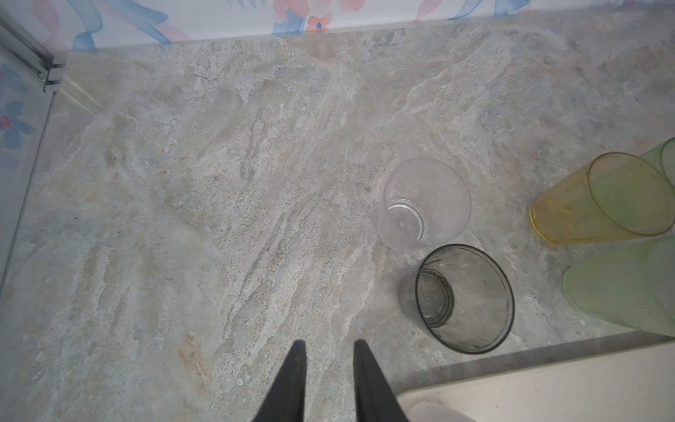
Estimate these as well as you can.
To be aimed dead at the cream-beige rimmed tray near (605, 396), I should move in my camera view down.
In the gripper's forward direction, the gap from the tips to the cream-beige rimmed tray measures 7 cm.
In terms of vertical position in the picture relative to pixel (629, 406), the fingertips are further up.
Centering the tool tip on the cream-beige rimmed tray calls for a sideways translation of 26 cm right.
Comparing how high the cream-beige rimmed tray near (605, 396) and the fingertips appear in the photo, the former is lower.
